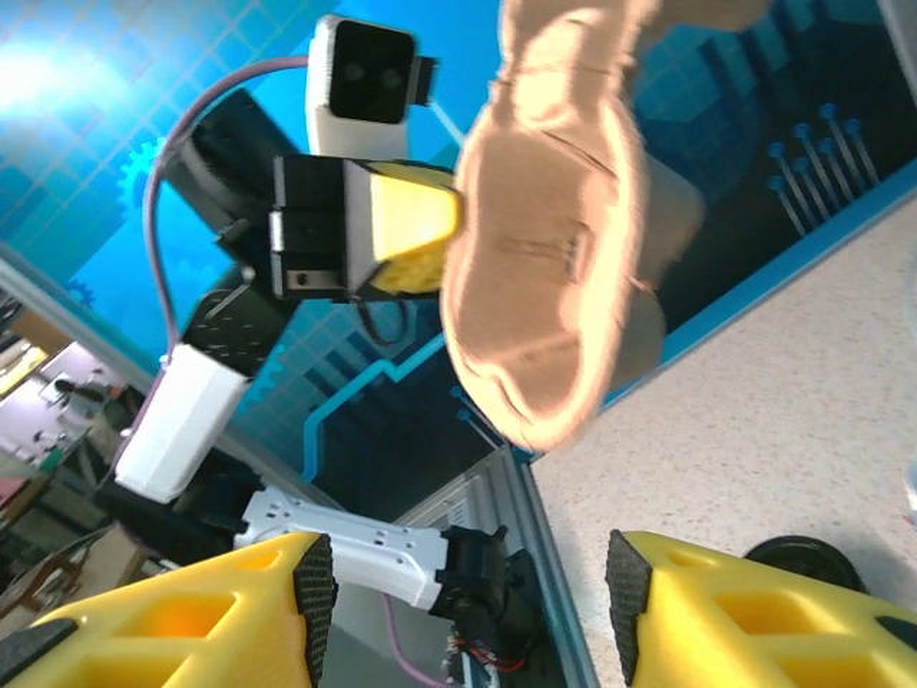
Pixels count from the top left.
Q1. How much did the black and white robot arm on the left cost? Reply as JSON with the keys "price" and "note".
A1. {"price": null, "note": "The photo can't show what the robot arm cost."}

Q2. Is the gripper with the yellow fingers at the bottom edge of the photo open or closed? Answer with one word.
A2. Open

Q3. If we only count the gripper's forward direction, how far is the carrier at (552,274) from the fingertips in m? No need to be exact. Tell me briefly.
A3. Roughly 0.13 m ahead of the tips.

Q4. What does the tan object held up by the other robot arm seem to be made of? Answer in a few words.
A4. Molded paper pulp

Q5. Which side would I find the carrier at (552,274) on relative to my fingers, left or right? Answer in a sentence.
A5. For the carrier at (552,274), it's right.

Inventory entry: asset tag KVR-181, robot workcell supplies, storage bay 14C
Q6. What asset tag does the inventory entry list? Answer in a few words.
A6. Asset tag KVR-181

